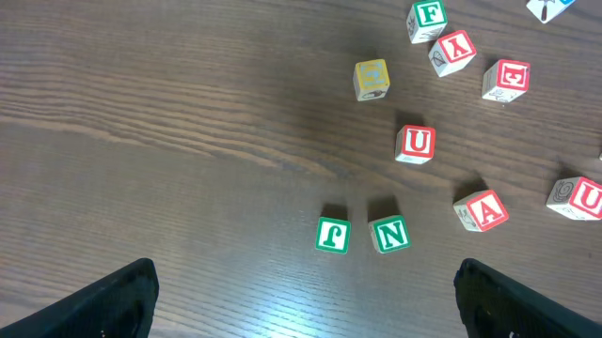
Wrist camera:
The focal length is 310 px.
* **the yellow-faced cube @ (371, 75) width, estimated (cm):** 4
* **estimated 3D distance, the block @ (427, 17) to the yellow-faced cube @ (371, 75) (cm):** 9
* **the block @ (427, 17) depth (cm):** 32
* **estimated width of the green-edged cube @ (333, 228) (cm):** 3
